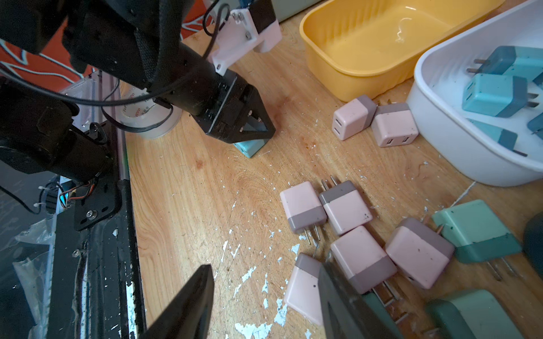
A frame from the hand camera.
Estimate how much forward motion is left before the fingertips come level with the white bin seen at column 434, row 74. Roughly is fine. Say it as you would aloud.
twenty-one centimetres
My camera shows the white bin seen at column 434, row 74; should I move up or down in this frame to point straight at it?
up
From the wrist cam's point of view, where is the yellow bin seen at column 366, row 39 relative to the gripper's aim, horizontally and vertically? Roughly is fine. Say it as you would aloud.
right: eighteen centimetres, up: twelve centimetres
